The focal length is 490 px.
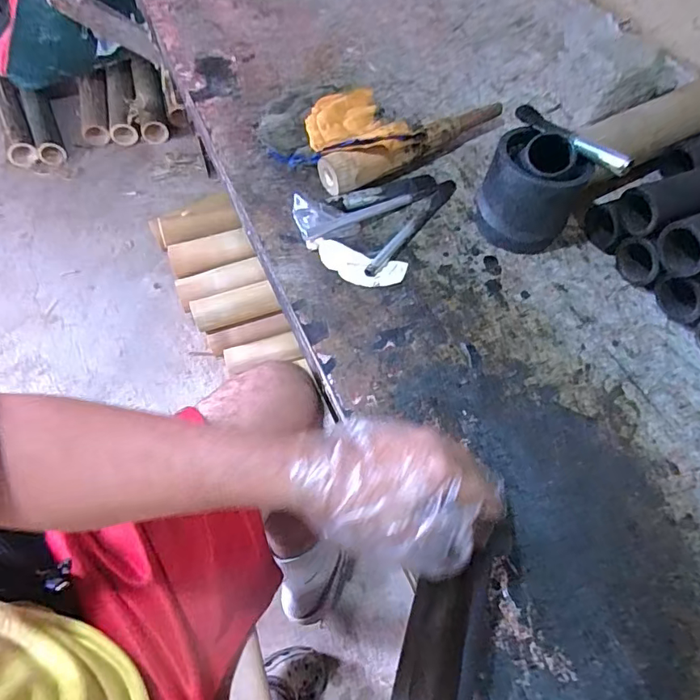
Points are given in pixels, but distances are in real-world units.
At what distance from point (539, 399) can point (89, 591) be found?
44.3 centimetres

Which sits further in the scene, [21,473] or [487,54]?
[487,54]

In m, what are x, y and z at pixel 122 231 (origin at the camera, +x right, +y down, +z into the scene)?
(-0.594, -0.309, 1.275)

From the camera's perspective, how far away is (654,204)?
19.49 inches

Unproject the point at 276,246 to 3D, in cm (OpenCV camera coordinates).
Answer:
(-8.8, -12.2, 57.9)

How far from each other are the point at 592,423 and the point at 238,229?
0.90 m

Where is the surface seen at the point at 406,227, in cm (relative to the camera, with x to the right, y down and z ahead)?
(6.8, -14.7, 58.7)

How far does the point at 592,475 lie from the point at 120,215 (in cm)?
129.6

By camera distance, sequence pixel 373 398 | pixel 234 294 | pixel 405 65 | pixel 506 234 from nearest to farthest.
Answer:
pixel 373 398 → pixel 506 234 → pixel 405 65 → pixel 234 294

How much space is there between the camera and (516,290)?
21.72 inches

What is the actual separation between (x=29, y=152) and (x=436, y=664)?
5.265ft

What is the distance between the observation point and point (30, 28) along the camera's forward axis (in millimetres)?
1286

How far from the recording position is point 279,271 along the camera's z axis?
56.4 cm

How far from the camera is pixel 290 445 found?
33.7 cm

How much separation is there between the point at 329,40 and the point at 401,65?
134mm

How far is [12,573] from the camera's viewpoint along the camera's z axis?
390 mm

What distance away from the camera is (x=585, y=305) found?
547 mm

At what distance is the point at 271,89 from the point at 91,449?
611mm

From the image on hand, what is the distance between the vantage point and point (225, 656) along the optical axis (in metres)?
0.47

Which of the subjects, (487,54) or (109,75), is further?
(109,75)

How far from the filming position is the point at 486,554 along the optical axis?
361 millimetres

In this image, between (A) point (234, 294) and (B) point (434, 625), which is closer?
(B) point (434, 625)

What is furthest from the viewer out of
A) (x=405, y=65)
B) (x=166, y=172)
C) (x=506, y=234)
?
(x=166, y=172)
